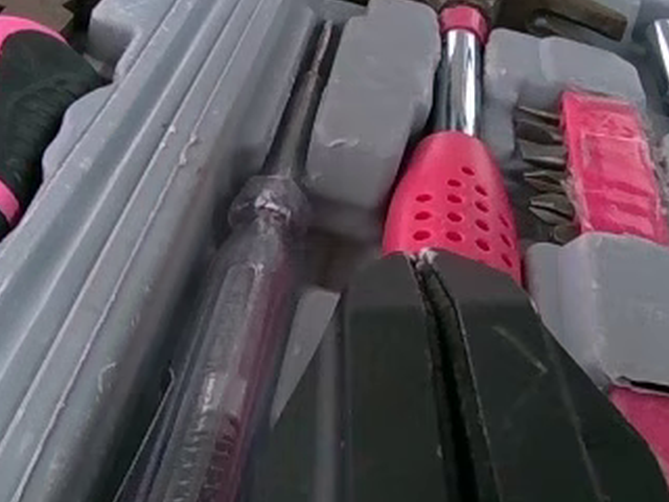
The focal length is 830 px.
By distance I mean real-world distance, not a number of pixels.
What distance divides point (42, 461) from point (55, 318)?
0.054 feet

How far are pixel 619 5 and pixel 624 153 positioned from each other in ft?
0.233

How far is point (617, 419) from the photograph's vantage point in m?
0.068

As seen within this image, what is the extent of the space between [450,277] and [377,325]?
0.017m

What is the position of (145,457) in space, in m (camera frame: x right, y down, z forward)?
(-0.021, 0.023, 0.094)

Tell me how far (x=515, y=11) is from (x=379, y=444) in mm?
156

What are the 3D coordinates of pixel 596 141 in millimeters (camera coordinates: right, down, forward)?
(48, -20, 148)

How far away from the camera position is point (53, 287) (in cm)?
9.7

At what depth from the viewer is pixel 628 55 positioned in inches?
7.73

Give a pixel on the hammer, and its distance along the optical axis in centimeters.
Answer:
(458, 28), 17.5 centimeters

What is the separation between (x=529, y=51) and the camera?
17.0 cm

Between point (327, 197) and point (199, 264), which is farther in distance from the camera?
point (327, 197)

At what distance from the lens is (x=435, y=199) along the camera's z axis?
0.414 ft

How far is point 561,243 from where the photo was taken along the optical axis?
129 millimetres

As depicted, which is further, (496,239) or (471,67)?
(471,67)

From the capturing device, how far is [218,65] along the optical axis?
142mm

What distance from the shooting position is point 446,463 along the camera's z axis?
0.204 ft

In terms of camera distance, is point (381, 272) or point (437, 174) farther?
point (437, 174)
